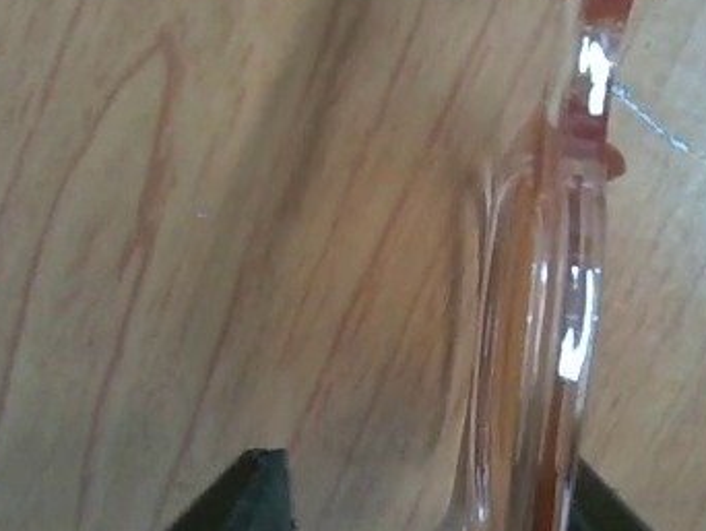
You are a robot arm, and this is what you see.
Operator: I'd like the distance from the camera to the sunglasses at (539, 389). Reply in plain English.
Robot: The sunglasses at (539, 389) are at a depth of 10.9 cm.
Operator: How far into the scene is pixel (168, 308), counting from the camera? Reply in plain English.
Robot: Seen from the camera, pixel (168, 308) lies at a depth of 11.0 cm.
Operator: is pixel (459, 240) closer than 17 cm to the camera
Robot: Yes
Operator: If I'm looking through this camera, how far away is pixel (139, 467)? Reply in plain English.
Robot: From the lens, pixel (139, 467) is about 11.7 cm away.
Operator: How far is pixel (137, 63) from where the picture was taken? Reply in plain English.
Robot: Judging by eye, pixel (137, 63) is 9.9 cm from the camera.
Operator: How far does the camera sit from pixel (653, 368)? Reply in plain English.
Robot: Along the camera's viewing axis, pixel (653, 368) is 11.3 cm out.
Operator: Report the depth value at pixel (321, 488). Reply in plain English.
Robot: The distance between the lens and pixel (321, 488) is 11.9 cm.
